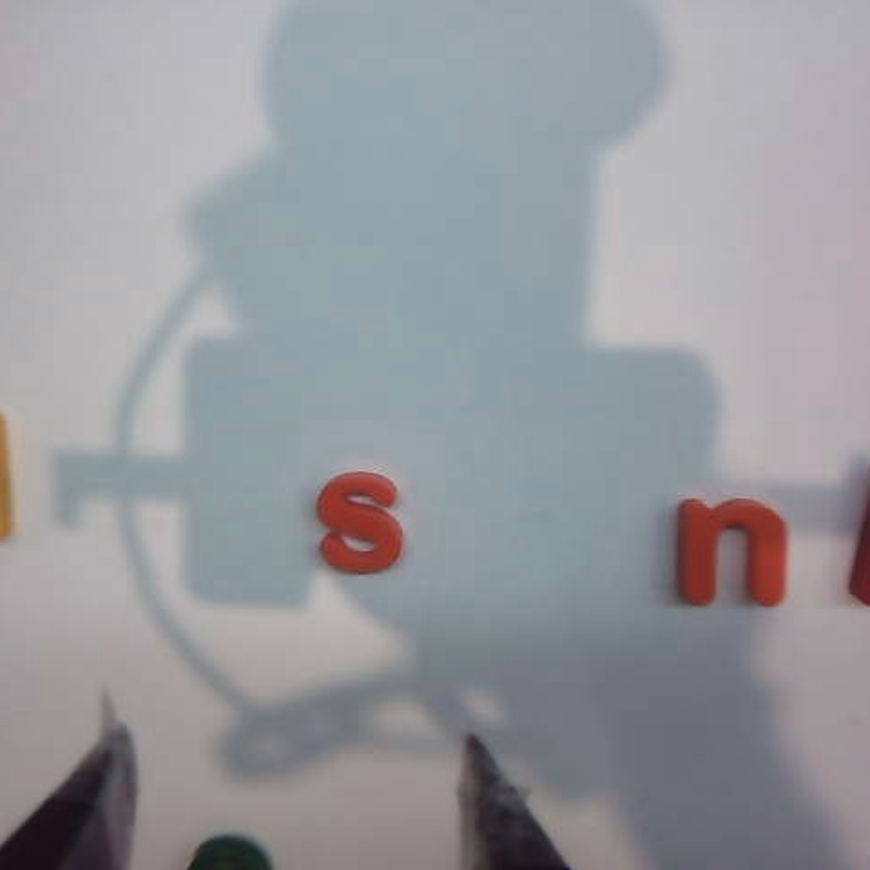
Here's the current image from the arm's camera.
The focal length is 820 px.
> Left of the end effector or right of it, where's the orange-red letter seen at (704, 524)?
Right
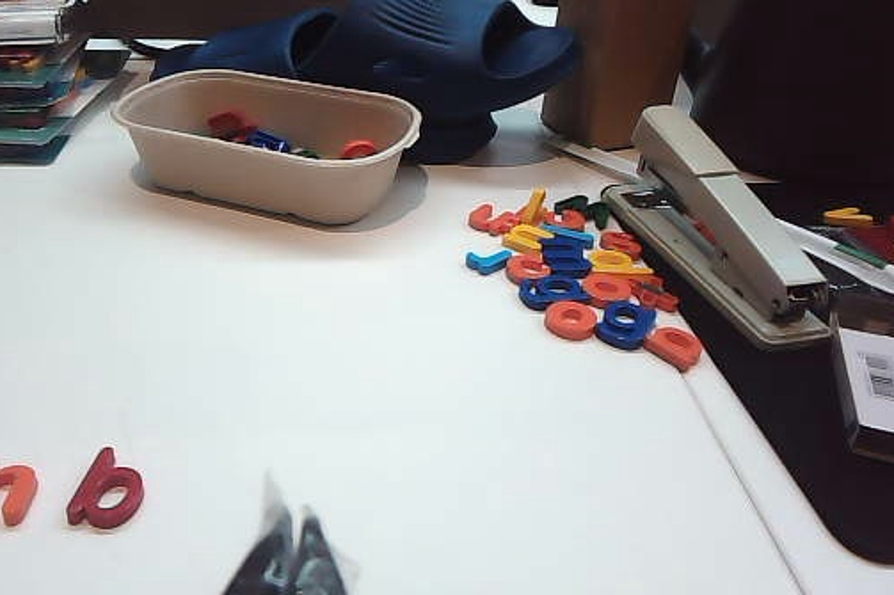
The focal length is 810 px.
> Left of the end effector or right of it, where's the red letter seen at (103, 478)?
Left
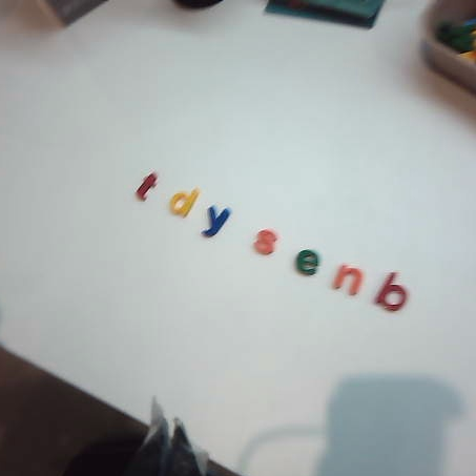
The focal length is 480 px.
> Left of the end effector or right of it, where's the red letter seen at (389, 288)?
Right
